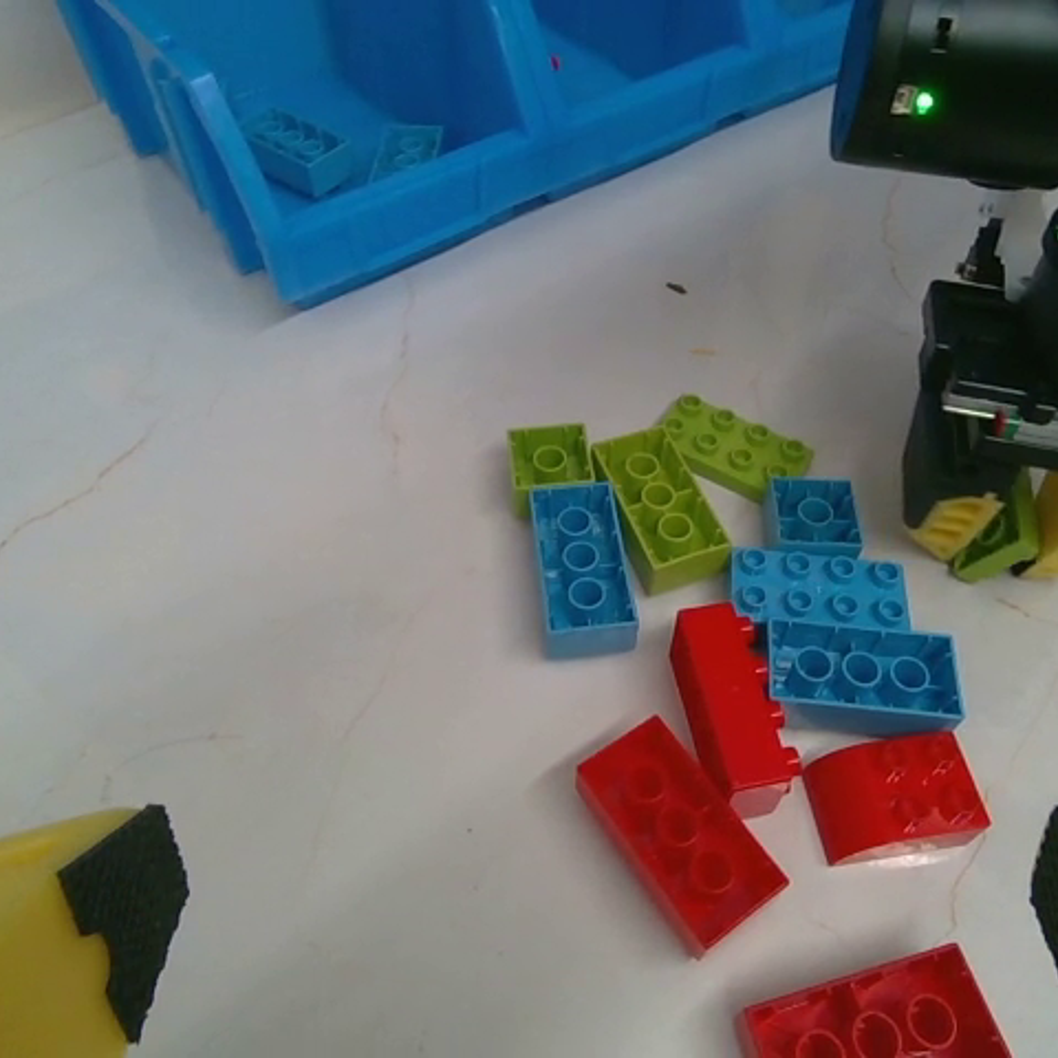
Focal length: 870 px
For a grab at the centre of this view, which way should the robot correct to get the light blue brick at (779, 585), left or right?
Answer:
Right.
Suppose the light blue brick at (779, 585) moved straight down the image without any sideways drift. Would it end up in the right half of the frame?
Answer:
Yes.
